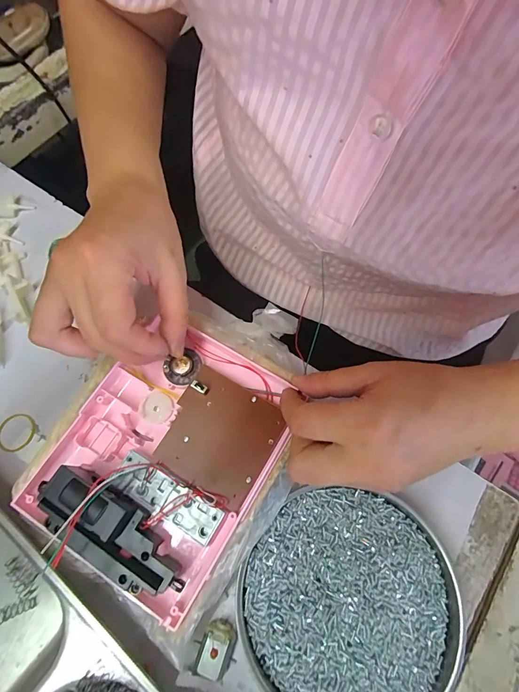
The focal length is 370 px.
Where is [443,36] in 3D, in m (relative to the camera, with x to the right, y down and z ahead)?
(0.079, -0.133, 0.160)

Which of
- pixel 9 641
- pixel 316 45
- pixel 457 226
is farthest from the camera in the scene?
pixel 9 641

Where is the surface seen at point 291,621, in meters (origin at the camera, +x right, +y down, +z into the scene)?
(0.020, 0.173, 0.234)

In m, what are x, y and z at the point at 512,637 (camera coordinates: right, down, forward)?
(0.158, 0.183, 0.232)

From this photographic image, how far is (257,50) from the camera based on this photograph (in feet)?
0.621

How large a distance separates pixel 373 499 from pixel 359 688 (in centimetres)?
10.5

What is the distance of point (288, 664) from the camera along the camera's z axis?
0.734ft

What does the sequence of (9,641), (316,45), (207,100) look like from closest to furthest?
(316,45) < (9,641) < (207,100)

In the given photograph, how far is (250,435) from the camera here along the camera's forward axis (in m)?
0.258

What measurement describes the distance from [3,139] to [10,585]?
0.448 metres

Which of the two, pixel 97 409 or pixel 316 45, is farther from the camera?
pixel 97 409

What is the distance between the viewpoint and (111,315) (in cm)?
20.5

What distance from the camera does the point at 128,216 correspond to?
0.222 metres

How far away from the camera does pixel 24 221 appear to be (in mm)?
375

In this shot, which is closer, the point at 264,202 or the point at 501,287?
the point at 501,287

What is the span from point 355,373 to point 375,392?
0.098 feet

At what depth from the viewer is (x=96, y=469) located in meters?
0.255

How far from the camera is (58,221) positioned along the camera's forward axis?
375 millimetres

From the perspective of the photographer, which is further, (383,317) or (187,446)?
(383,317)

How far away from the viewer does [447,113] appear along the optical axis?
7.44 inches

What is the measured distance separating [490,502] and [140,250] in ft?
0.974

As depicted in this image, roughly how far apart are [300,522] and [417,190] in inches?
8.77

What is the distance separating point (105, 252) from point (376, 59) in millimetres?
166
